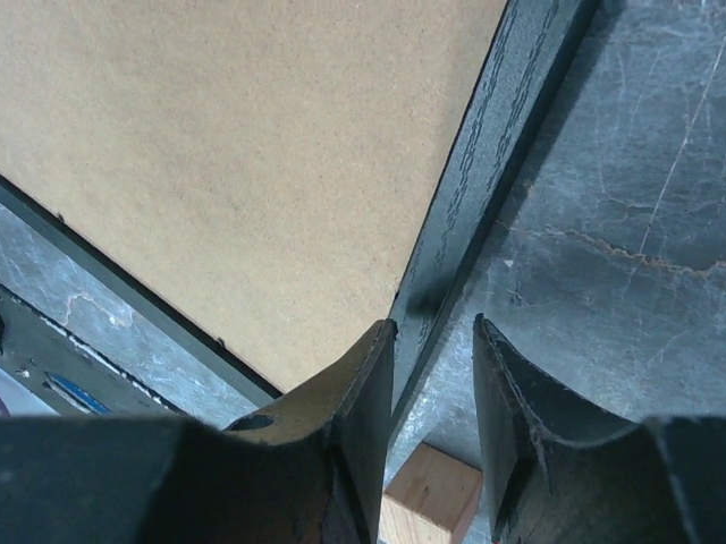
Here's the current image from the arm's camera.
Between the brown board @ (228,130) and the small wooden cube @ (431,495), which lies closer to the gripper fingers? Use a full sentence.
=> Relative to the fingertips, the closer of the brown board @ (228,130) and the small wooden cube @ (431,495) is the small wooden cube.
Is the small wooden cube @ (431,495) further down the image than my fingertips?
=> Yes.
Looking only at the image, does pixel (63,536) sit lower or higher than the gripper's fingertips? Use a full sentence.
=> Pixel (63,536) is lower in the image.
